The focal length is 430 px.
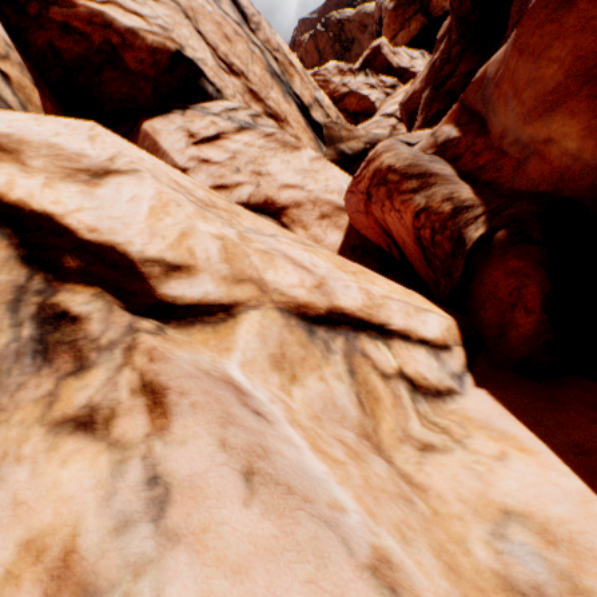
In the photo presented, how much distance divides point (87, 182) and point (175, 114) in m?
8.61

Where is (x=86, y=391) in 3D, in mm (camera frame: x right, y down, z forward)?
(-1758, 776, 3441)

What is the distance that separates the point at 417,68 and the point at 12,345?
134 feet

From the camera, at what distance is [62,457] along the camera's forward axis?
295cm

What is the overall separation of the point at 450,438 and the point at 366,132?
65.9 ft

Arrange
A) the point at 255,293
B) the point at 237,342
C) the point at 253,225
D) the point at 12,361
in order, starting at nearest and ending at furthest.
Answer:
the point at 12,361
the point at 237,342
the point at 255,293
the point at 253,225

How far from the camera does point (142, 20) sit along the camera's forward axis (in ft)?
45.5

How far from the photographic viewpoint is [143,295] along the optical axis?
4816mm

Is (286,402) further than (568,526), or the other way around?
(286,402)

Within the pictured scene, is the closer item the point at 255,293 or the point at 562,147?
the point at 255,293

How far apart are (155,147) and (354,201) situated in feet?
22.1

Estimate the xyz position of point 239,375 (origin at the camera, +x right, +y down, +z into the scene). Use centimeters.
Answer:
(-58, 76, 414)

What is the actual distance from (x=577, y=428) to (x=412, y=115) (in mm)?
18763

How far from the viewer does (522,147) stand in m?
6.91

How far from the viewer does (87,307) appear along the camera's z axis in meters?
4.43

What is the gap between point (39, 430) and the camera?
10.4 ft

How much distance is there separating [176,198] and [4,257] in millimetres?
2493

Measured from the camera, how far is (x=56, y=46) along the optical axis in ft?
42.1

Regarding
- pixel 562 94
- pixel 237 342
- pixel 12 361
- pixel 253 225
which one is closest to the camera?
pixel 12 361

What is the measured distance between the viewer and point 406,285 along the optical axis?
954 cm

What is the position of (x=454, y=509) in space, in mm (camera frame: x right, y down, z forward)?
(1193, 1623, 3271)

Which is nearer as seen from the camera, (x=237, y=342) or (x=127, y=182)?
(x=237, y=342)

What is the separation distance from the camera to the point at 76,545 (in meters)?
2.43
